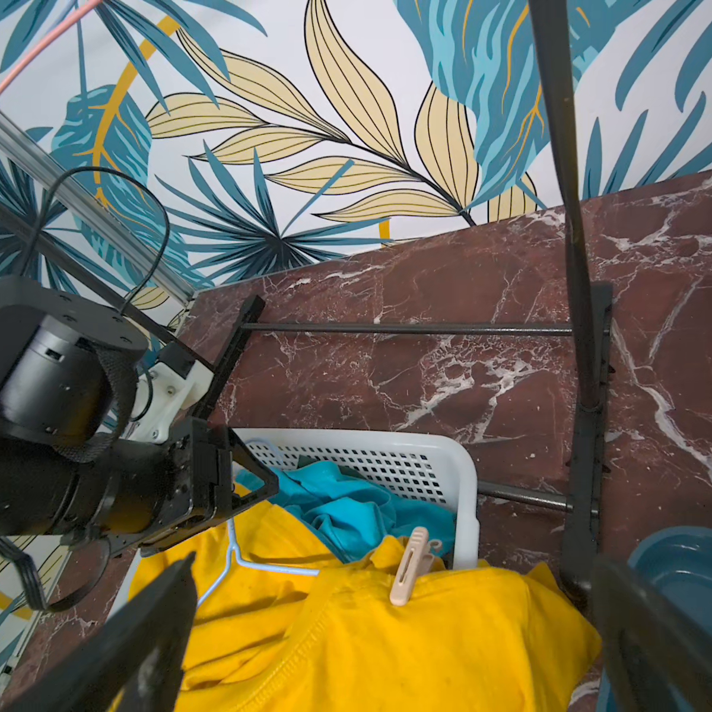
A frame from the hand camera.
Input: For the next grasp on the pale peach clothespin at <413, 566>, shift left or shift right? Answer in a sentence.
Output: In this image, the pale peach clothespin at <413, 566> sits on the gripper's right.
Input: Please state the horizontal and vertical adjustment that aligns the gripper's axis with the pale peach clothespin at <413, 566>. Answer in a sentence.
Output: The alignment correction needed for the pale peach clothespin at <413, 566> in the end effector's frame is 1.4cm to the right and 17.0cm down.
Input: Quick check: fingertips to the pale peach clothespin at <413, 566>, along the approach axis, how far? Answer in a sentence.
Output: Ignoring sideways offset, the pale peach clothespin at <413, 566> is ahead of the fingertips along the approach axis by 13.0cm.
